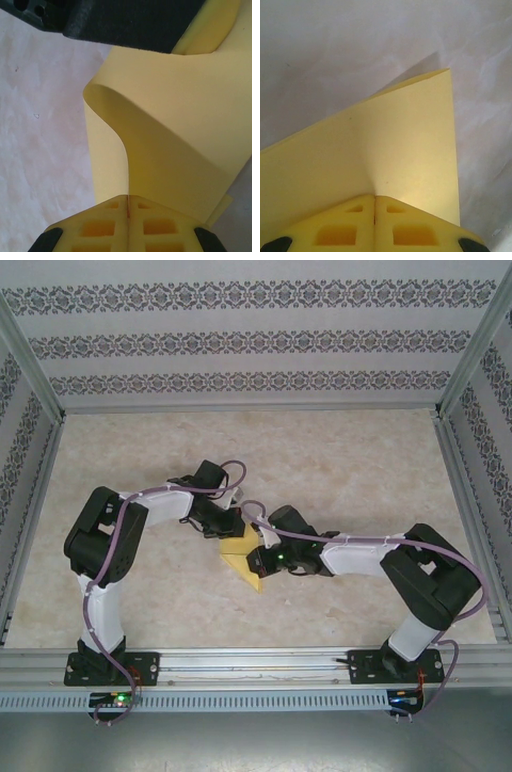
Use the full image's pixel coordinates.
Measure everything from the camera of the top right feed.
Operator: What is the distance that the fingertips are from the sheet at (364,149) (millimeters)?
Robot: 24 millimeters.
